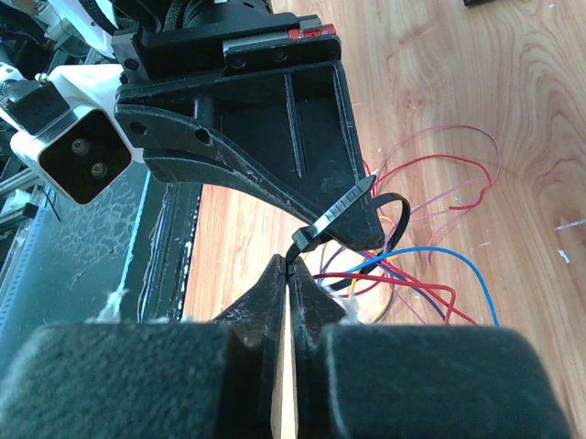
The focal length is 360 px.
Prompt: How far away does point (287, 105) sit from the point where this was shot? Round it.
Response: About 6 in.

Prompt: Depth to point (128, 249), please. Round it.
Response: About 20 in.

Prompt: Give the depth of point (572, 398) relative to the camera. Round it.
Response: About 8 in.

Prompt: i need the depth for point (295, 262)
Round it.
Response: About 5 in.

